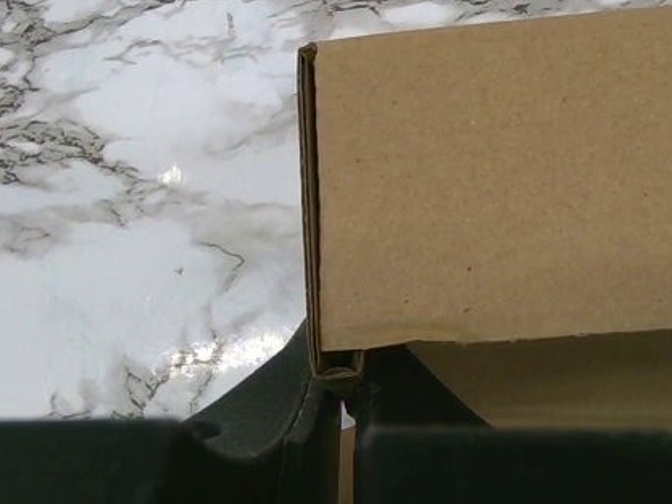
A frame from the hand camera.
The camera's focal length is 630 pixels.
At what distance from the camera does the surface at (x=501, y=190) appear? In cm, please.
8.6 cm

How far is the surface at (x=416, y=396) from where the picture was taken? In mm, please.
87 mm

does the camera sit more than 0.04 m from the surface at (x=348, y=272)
yes

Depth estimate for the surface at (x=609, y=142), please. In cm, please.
8.6 cm

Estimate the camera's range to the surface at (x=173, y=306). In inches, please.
7.7 in

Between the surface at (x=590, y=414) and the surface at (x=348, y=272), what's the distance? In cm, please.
10.4 cm

